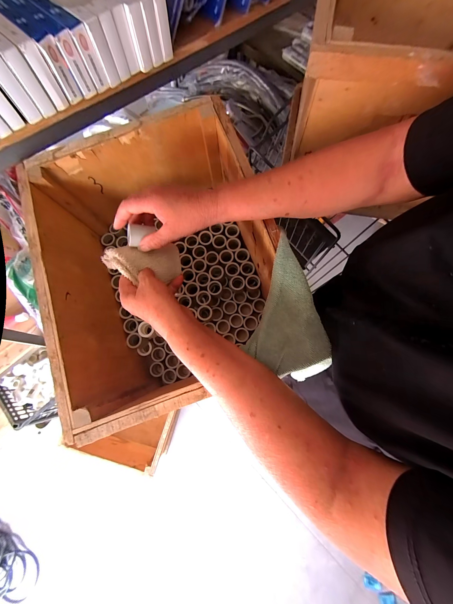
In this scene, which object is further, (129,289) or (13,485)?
(13,485)

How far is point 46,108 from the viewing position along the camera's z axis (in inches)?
12.76

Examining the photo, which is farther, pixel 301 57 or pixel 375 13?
pixel 301 57

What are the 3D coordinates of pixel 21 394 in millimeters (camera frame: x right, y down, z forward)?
(-841, 382, 897)

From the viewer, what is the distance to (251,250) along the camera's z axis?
0.438m

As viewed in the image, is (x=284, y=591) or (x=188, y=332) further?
(x=284, y=591)

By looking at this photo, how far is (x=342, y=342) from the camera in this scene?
22.9cm

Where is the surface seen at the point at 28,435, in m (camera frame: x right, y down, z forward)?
(-0.958, 0.644, 1.053)

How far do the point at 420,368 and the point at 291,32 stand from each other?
5.599 ft

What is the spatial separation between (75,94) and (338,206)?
0.428m

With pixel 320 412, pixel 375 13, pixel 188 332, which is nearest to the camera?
pixel 188 332

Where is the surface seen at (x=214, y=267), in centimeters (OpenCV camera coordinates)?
(-2.6, -7.7, 48.2)

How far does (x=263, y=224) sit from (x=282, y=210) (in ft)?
0.103

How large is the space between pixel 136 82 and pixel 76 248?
314mm

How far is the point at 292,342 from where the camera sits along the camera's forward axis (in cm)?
26.2

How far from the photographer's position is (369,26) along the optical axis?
1.344 ft

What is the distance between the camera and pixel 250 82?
39.02 inches

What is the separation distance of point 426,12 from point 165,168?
0.529 m

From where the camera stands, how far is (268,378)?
224 mm

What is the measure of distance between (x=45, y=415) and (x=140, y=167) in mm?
1072

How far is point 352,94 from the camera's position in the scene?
0.286 metres

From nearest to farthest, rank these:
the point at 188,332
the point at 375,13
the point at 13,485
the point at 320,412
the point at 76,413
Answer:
the point at 188,332, the point at 76,413, the point at 320,412, the point at 375,13, the point at 13,485

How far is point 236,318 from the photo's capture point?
52.1cm
